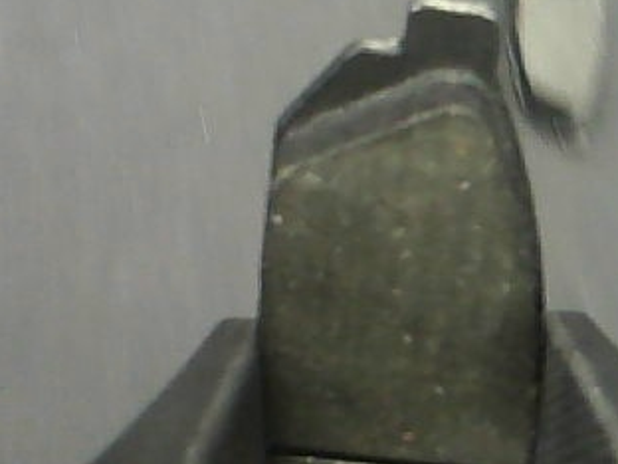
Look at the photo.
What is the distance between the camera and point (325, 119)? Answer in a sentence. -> The distance from the camera to point (325, 119) is 10.6 cm.
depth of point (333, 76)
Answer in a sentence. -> In camera coordinates, point (333, 76) has a depth of 10.9 cm.
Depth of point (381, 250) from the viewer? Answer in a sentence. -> Looking through the camera, point (381, 250) is about 10.7 cm away.
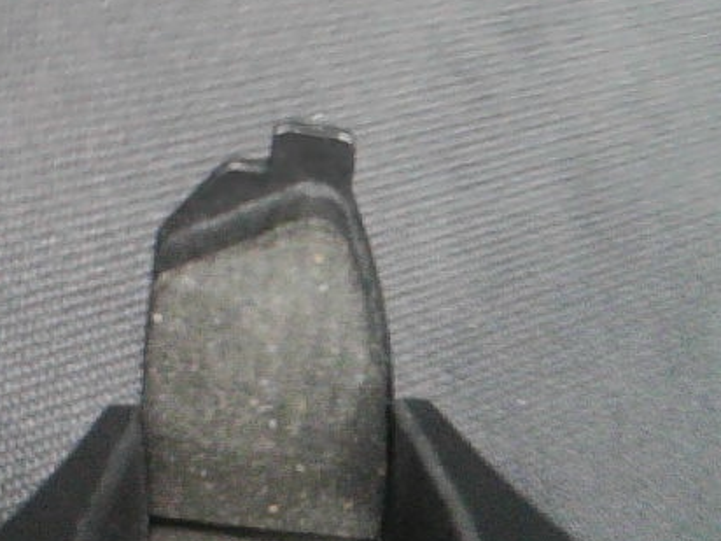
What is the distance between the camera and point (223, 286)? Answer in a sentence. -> The distance from the camera to point (223, 286) is 10.4 cm.
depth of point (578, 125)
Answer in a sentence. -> In camera coordinates, point (578, 125) has a depth of 22.9 cm.
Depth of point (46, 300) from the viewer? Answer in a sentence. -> Looking through the camera, point (46, 300) is about 16.0 cm away.
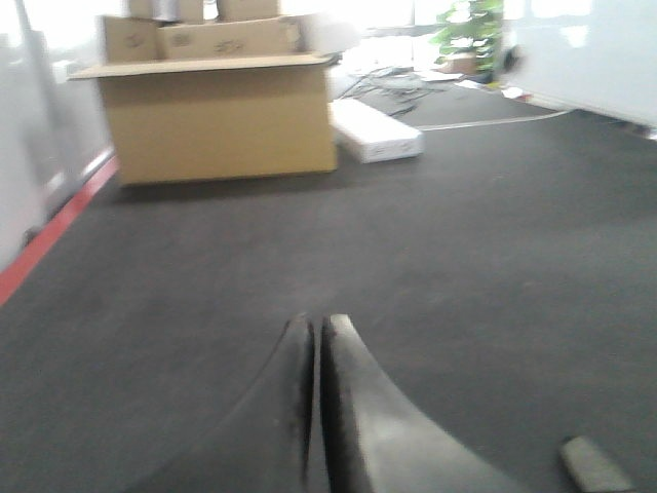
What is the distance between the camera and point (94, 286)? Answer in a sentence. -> The distance from the camera to point (94, 286) is 66.8 cm.
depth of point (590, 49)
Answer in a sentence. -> In camera coordinates, point (590, 49) has a depth of 140.2 cm.
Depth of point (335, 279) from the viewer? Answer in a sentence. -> Looking through the camera, point (335, 279) is about 65.0 cm away.
